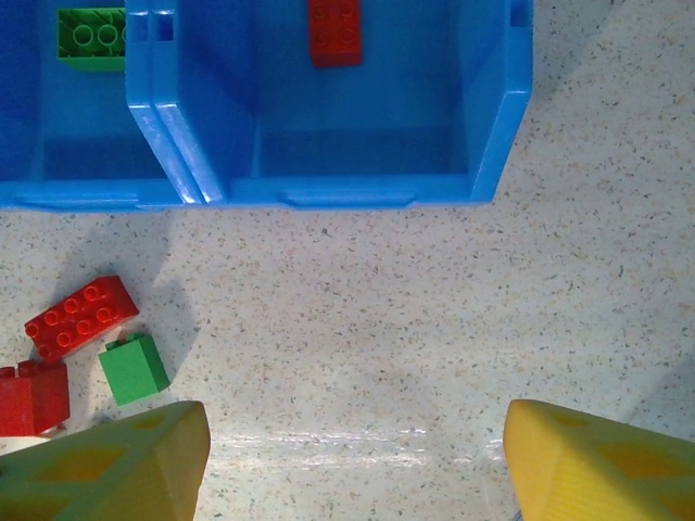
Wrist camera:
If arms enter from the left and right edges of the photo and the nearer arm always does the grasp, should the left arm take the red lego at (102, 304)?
Yes
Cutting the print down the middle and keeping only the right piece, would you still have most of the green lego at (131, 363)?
No
